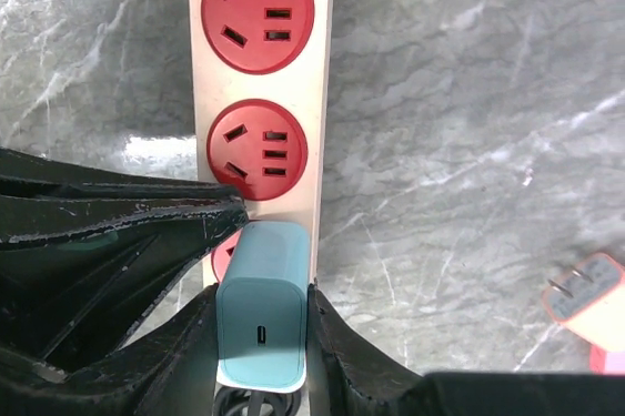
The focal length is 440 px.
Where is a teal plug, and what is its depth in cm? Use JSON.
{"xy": [261, 301], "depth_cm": 12.7}
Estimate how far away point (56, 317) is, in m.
0.128
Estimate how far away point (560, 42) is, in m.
0.181
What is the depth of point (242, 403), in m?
0.314
